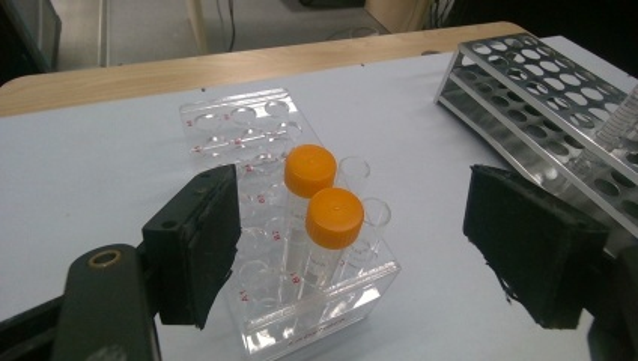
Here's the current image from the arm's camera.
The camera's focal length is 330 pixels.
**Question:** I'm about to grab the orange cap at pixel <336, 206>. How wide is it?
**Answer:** The orange cap at pixel <336, 206>: about 0.020 m.

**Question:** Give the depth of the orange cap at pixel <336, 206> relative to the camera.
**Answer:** The depth is 0.118 m.

